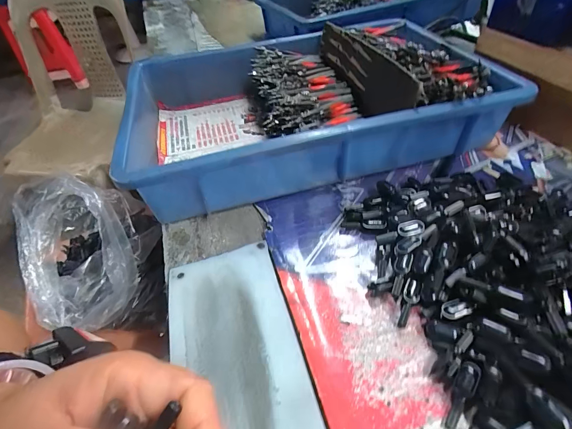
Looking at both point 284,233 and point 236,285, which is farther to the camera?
point 284,233

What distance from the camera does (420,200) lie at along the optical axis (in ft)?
1.002

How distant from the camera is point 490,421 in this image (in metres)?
0.191

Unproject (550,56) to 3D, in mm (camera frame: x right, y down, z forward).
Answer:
(300, -179, 356)

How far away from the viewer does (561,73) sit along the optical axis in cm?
35.2

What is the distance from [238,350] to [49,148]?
1.218 meters

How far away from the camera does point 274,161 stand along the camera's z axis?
301 mm

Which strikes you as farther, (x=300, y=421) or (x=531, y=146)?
(x=531, y=146)

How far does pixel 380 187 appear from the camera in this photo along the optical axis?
1.100ft

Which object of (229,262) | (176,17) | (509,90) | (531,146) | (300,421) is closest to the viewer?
(300,421)

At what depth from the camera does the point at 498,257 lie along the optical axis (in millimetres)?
237

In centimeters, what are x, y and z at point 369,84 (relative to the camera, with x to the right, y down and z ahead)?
(10.5, -16.4, 39.5)

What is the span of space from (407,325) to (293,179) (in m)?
0.176

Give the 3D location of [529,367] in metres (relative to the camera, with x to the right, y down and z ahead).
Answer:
(0.148, 0.093, 0.191)

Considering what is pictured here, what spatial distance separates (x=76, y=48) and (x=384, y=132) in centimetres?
117.4

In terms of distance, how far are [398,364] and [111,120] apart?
4.196ft

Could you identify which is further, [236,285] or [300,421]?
[236,285]

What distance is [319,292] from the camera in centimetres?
27.0

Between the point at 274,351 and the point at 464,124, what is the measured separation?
0.299 metres

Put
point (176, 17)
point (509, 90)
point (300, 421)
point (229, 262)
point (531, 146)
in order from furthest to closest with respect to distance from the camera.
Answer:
point (176, 17) → point (531, 146) → point (509, 90) → point (229, 262) → point (300, 421)

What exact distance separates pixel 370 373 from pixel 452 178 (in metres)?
0.232

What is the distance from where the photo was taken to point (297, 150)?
0.297 meters

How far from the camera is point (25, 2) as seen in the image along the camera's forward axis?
3.334 ft
